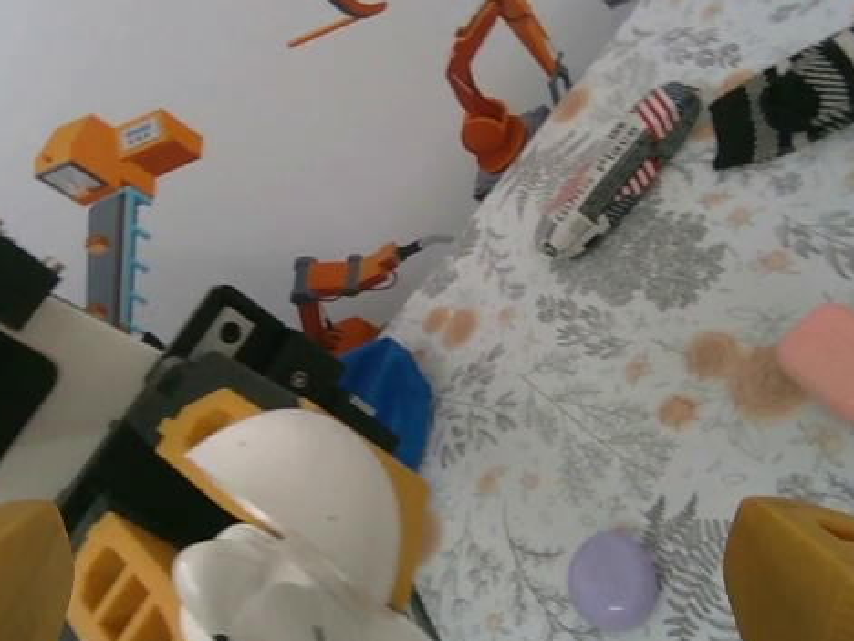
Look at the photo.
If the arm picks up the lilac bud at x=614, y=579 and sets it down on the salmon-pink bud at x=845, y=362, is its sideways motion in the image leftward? no
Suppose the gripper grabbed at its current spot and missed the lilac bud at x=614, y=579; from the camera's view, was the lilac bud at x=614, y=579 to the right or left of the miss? right
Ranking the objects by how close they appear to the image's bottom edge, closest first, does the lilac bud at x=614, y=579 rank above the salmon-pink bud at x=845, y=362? yes
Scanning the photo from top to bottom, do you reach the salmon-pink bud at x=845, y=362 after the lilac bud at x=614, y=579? no
